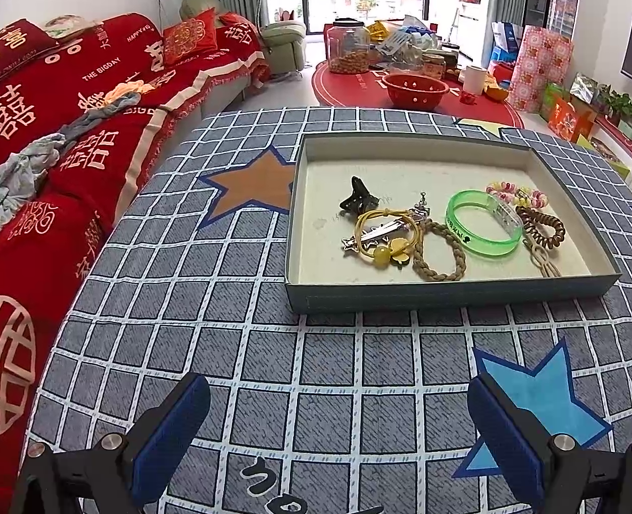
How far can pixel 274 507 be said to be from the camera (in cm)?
13.1

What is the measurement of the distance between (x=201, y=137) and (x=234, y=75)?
1.465 meters

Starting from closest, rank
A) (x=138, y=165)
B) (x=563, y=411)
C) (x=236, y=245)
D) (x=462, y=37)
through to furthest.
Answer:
(x=563, y=411), (x=236, y=245), (x=138, y=165), (x=462, y=37)

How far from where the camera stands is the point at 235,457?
6.00 inches

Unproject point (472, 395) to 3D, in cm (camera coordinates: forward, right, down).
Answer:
(8.4, 5.0, 4.4)

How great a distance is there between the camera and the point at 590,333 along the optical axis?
0.177m

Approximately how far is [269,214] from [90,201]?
0.712 meters

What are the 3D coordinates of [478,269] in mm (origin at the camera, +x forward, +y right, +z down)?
(227, 130, 8)

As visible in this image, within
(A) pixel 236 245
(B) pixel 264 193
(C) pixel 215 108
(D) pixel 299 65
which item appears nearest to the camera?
(A) pixel 236 245

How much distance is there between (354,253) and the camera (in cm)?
24.6

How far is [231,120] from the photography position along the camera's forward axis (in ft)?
1.526

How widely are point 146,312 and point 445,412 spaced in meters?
0.236

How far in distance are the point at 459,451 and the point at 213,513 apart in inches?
5.93

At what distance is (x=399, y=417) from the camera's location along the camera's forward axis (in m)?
0.162

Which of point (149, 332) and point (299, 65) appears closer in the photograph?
point (149, 332)

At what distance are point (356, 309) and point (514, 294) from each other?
118 mm

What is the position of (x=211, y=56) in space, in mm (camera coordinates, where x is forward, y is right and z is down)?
(1466, -616, -1166)

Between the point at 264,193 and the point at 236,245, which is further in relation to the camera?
the point at 264,193

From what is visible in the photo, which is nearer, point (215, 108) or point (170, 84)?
point (170, 84)

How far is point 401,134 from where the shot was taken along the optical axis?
32.1 cm

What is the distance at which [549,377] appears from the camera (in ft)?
0.531

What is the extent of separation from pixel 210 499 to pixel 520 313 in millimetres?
251

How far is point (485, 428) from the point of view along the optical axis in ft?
0.236
